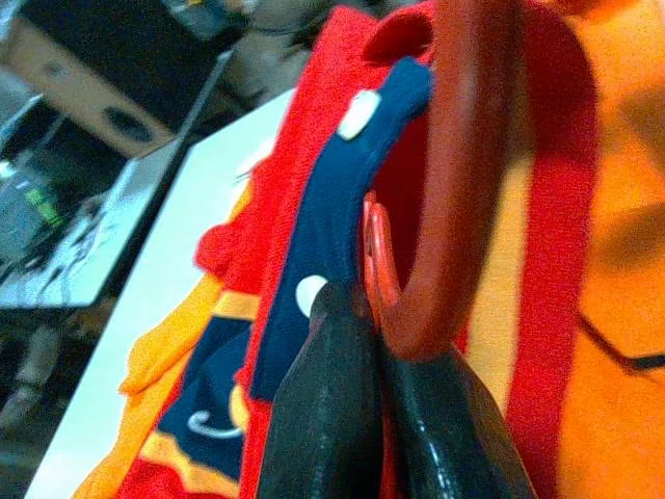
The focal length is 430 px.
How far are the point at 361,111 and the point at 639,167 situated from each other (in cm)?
16.6

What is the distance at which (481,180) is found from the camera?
0.06m

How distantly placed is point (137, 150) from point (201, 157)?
1.137 feet

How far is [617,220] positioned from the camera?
0.18 meters

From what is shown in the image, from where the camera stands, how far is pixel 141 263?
27.67 inches

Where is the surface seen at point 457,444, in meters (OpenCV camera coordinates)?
(0.017, 0.027, 0.057)

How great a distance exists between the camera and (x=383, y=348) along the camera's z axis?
73 millimetres

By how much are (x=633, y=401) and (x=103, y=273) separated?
86.3 cm

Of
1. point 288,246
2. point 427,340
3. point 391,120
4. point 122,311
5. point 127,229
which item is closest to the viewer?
point 427,340

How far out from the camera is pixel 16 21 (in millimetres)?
783

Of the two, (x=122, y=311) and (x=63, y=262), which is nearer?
(x=122, y=311)

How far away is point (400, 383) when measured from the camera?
0.07 metres

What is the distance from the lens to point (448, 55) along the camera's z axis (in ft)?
0.20

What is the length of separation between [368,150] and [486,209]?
0.04 metres

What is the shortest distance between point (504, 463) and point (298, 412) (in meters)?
0.03

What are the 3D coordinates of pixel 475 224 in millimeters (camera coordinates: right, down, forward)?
(20, -4, 61)

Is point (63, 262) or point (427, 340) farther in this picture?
point (63, 262)

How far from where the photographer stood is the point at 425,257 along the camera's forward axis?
0.06m

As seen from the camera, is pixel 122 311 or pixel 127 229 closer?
pixel 122 311

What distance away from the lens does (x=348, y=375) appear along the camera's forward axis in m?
0.06

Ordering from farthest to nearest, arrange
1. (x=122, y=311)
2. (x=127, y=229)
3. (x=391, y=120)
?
(x=127, y=229)
(x=122, y=311)
(x=391, y=120)

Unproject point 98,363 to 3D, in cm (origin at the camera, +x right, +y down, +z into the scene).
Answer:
(-34.3, 16.5, 60.5)

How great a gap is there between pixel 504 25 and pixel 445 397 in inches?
2.11
